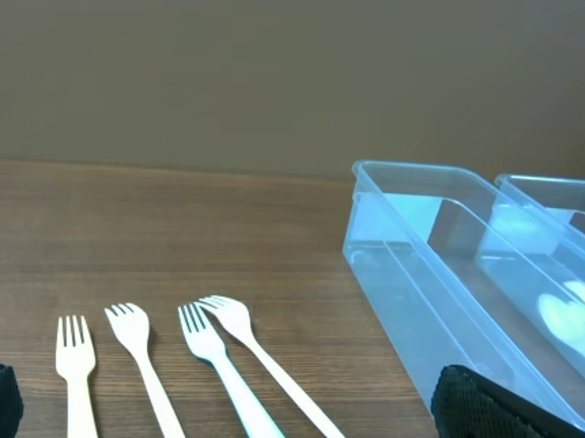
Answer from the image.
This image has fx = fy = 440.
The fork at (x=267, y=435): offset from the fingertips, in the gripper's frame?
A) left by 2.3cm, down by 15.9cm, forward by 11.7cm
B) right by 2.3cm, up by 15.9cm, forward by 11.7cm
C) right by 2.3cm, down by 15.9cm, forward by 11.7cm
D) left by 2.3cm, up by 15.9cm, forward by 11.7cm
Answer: C
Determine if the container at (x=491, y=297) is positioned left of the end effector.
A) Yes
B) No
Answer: B
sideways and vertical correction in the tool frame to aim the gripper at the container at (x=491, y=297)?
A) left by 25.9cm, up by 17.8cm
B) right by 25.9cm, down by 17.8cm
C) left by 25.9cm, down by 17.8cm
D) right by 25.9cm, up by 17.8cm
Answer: B
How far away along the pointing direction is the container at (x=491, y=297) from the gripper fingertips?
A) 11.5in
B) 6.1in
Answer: A
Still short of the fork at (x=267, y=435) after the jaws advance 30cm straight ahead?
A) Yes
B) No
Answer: B
